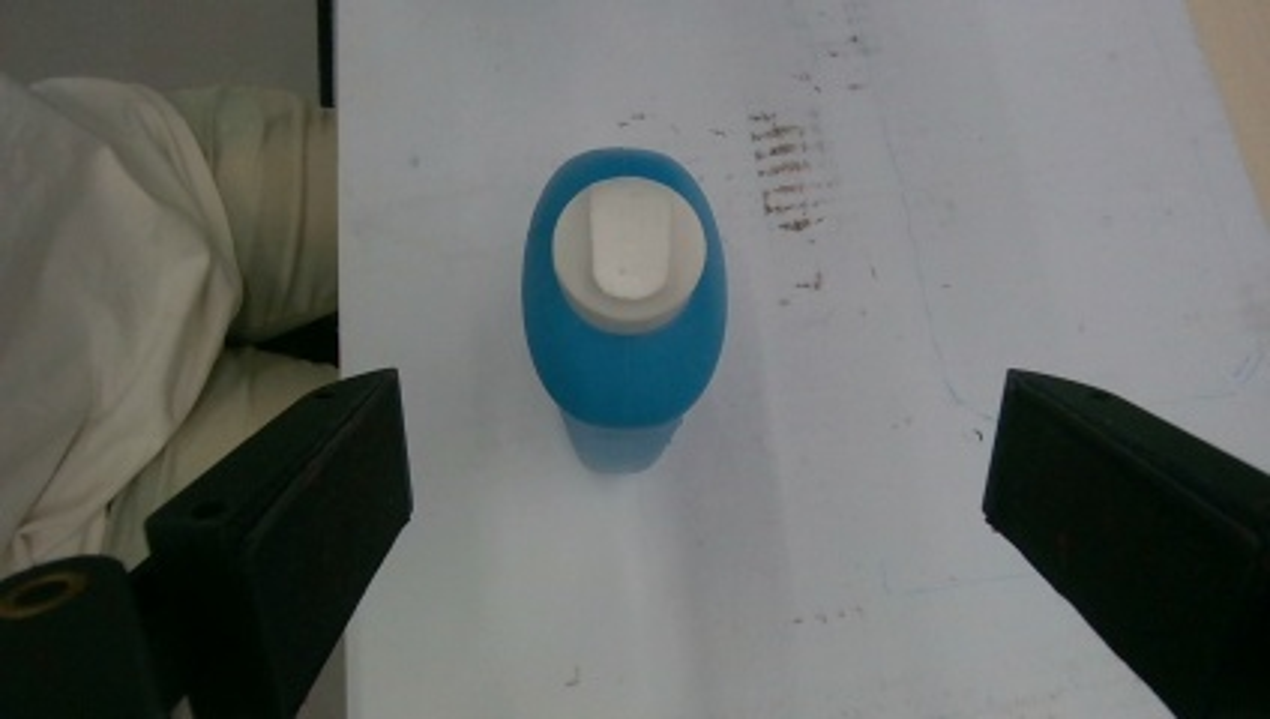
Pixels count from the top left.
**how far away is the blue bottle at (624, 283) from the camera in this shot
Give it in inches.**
approx. 5.1 in

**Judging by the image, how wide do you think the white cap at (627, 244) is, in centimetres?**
approx. 3.2 cm

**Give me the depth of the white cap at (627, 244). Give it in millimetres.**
approx. 129 mm

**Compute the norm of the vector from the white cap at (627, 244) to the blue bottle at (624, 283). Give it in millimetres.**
approx. 8 mm

